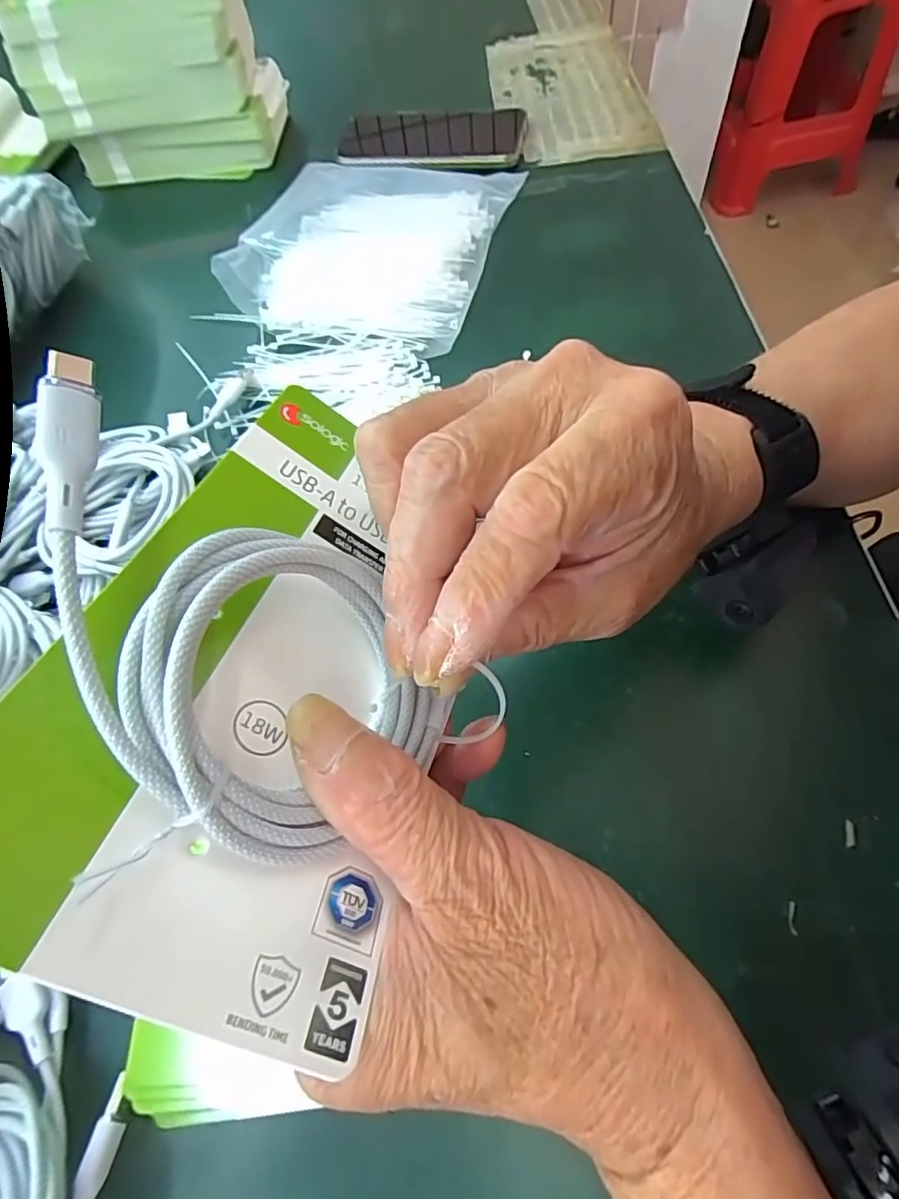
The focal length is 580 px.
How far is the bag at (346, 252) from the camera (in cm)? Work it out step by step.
Edges: (211, 260), (485, 260)
True span: about 20.5 cm
Span in the image = 485 - 211 = 274 px
Distance = focal length * true span / span in the image = 580 * 20.5 / 274 = 43.4 cm
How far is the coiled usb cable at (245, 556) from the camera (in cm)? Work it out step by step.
Edges: (33, 433), (441, 732)
True span: about 11.9 cm
Span in the image = sqrt((441 - 33)^2 + (732 - 433)^2) = 506 px
Distance = focal length * true span / span in the image = 580 * 11.9 / 506 = 13.6 cm
